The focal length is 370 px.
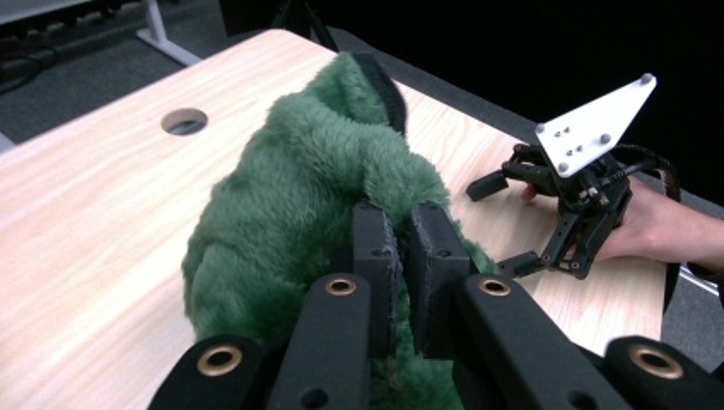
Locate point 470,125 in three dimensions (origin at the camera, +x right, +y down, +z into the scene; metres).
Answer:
(0.141, -0.104, 0.483)

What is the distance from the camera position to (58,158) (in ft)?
1.20

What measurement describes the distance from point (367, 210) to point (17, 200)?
38.6cm

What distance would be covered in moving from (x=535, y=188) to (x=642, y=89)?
0.13 meters

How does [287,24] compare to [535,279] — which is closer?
[535,279]

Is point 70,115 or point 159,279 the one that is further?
point 70,115

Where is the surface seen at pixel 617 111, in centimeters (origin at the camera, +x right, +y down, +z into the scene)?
(18.3, -6.7, 26.4)

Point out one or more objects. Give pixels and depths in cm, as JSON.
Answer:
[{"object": "green plush toy", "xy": [299, 212], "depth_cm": 10.7}]

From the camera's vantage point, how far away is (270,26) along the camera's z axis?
1539mm

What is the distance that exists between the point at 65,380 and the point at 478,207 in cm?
37.4

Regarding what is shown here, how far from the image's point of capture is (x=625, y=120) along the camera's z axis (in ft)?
0.85

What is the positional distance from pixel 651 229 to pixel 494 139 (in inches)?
8.09

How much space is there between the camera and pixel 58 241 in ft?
1.01

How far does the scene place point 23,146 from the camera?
0.37m

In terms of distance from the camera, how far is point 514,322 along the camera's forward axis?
0.198 feet

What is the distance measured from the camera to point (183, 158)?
385 mm

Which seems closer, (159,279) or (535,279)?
(159,279)

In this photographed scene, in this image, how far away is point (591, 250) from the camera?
11.41 inches
